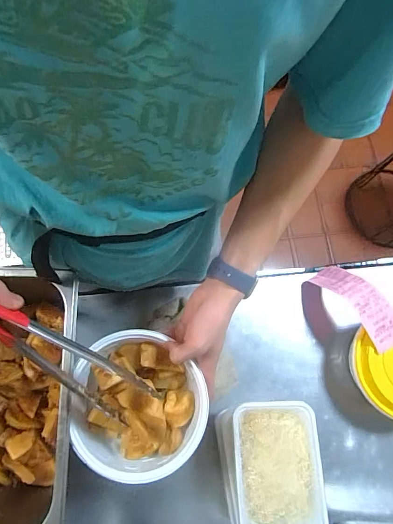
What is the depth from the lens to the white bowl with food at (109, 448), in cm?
44.6
